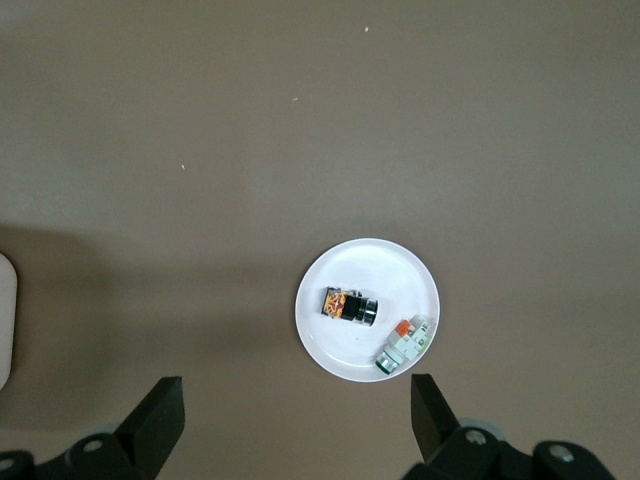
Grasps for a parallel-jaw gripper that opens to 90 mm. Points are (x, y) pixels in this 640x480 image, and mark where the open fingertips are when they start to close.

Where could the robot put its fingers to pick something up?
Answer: [[344, 323], [352, 281]]

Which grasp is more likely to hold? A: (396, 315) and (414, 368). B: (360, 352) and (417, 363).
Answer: A

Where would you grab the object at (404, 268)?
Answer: [[385, 381], [399, 314]]

